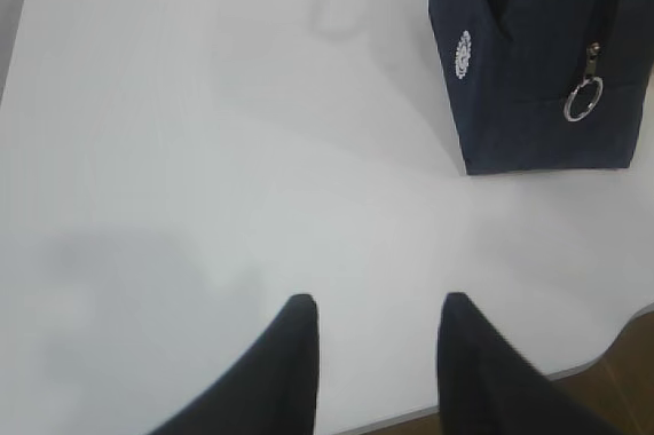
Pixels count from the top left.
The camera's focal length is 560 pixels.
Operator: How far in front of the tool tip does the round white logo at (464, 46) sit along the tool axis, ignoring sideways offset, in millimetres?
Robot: ~318 mm
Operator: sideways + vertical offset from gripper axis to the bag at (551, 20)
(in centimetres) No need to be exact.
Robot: 10 cm right, 5 cm up
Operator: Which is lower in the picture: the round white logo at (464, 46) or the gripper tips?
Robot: the gripper tips
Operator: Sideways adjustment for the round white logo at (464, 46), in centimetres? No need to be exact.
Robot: 7 cm right
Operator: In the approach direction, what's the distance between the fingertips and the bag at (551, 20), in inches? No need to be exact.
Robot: ~9 in
